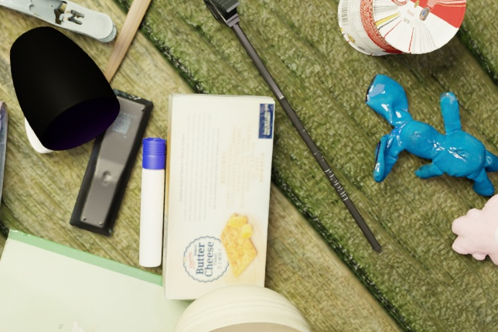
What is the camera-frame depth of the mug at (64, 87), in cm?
68.9
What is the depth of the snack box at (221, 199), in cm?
72.9
